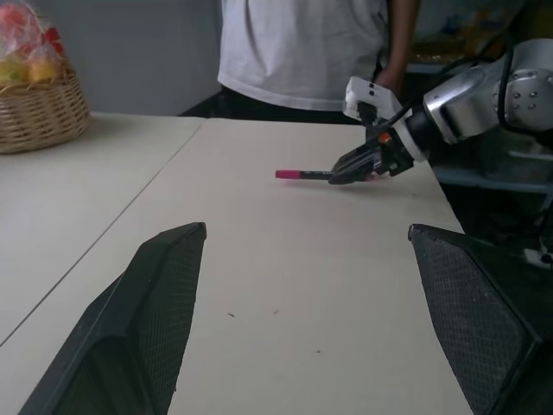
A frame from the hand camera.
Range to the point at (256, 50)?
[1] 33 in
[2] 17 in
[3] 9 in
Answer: 1
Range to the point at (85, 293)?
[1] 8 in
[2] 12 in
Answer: 2
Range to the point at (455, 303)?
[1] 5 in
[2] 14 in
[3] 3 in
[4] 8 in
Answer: 3
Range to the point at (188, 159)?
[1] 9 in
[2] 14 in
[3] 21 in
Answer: 3
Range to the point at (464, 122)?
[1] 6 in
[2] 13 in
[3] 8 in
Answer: 2
